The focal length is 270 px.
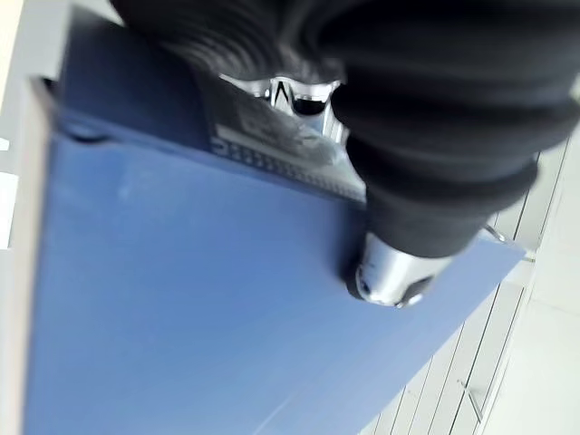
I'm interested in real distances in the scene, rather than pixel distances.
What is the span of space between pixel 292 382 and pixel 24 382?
0.091 m

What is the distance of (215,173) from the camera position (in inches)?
2.43

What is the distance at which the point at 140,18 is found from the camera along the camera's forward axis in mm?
60

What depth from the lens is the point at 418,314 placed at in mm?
149

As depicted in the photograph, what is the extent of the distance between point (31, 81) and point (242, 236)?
52 mm

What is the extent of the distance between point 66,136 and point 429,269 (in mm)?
91

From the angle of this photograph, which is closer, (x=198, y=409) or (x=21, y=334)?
(x=21, y=334)

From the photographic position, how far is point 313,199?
7.8cm

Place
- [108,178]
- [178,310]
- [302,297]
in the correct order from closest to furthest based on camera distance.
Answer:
[108,178]
[178,310]
[302,297]

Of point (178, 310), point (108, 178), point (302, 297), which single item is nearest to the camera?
point (108, 178)

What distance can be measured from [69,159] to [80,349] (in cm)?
4.7

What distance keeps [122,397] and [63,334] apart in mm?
30

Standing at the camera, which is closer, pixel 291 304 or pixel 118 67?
pixel 118 67

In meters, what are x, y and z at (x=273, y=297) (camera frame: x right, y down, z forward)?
(-0.008, 0.024, 0.089)

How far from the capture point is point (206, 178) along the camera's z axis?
62mm

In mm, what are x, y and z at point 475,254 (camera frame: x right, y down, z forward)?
(100, 16, 154)

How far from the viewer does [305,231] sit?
83mm

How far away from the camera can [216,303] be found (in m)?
0.079

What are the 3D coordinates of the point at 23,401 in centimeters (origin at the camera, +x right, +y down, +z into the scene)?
(-6.8, 4.4, 6.6)

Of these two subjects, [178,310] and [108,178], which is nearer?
[108,178]

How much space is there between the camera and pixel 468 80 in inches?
1.74

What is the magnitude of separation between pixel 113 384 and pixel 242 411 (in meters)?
0.058

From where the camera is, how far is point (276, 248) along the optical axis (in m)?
0.081
